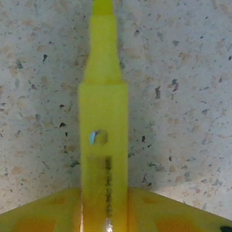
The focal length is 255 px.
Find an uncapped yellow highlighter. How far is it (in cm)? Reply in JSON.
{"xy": [102, 110], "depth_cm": 7.7}
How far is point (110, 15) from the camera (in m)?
0.077
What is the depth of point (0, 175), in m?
0.093
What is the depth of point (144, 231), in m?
0.062
